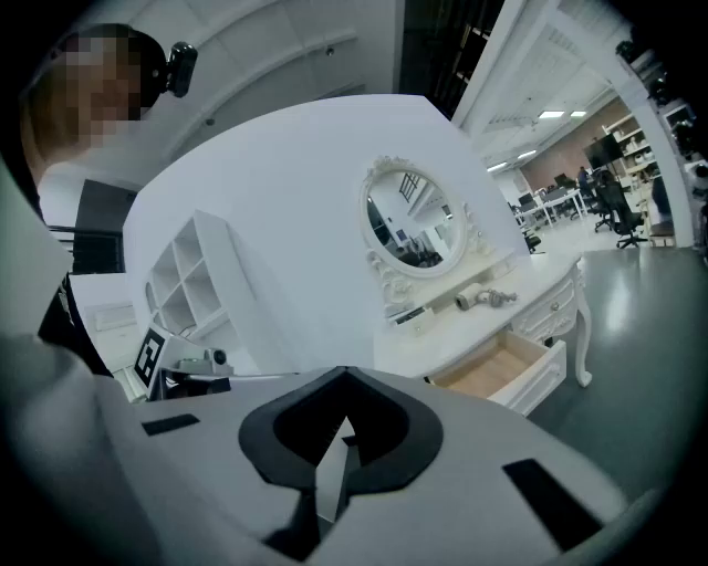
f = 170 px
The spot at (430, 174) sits 30.6in from the camera.
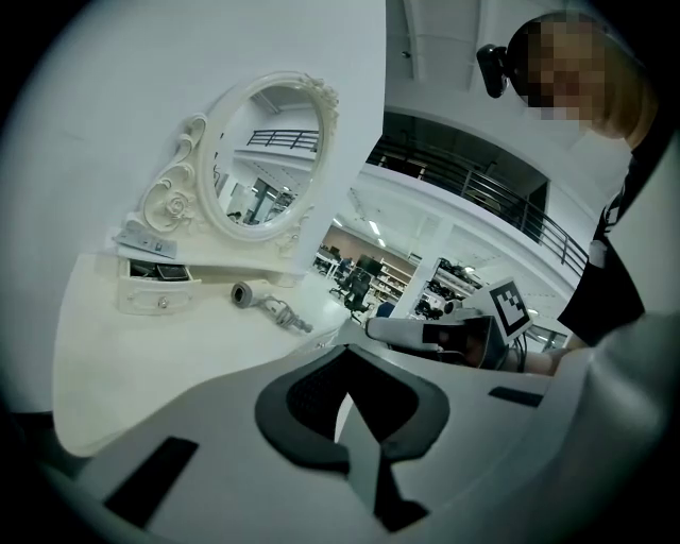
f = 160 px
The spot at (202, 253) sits 15.3in from the camera.
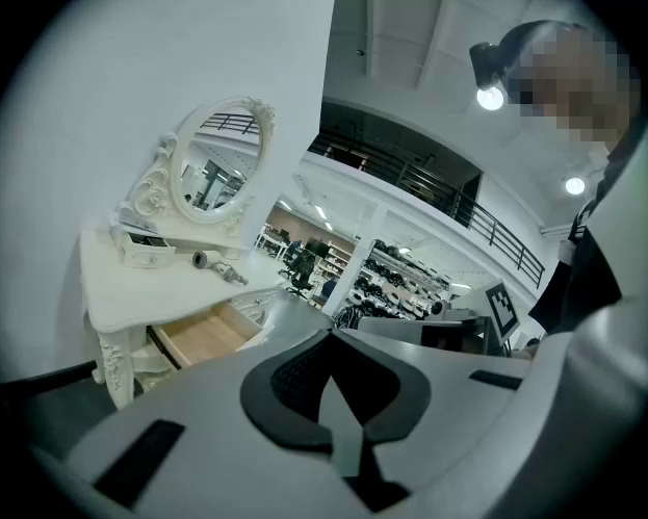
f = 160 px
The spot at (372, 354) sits 2.9in from the camera.
